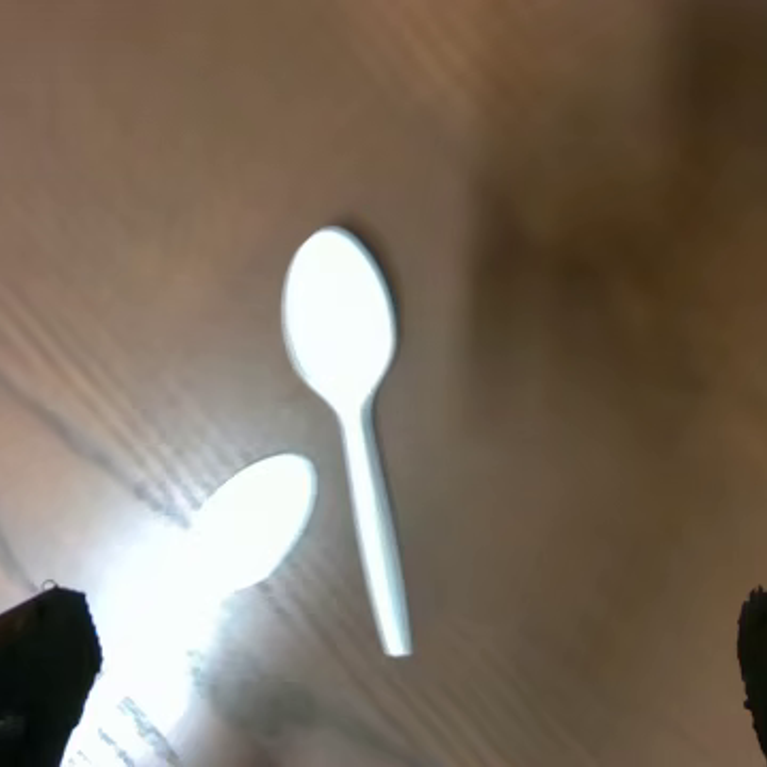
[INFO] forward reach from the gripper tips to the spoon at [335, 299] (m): 0.181
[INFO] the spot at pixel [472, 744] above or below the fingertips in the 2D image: below
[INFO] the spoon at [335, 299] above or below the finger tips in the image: above
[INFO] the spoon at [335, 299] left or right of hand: left
